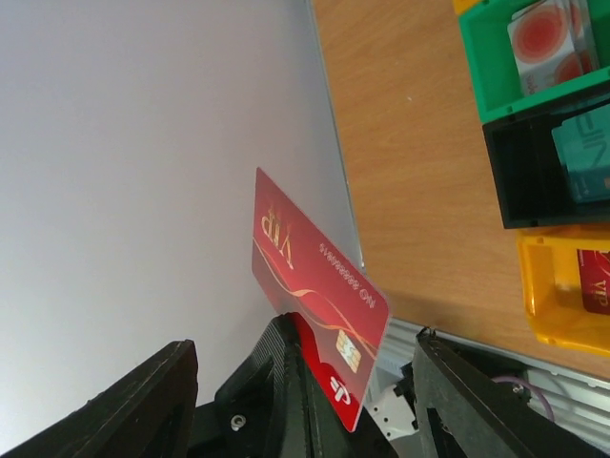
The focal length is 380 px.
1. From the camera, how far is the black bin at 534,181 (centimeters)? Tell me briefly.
Approximately 43.3cm.
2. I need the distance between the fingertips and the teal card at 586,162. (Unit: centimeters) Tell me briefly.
42.8cm from the fingertips.
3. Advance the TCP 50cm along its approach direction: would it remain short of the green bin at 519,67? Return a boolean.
False
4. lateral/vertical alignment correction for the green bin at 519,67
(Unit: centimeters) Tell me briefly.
Move the gripper 23.2cm to the right and 5.2cm up.
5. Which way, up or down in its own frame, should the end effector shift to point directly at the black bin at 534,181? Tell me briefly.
You'd move down.
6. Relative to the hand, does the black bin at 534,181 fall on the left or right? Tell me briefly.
Right, I think.
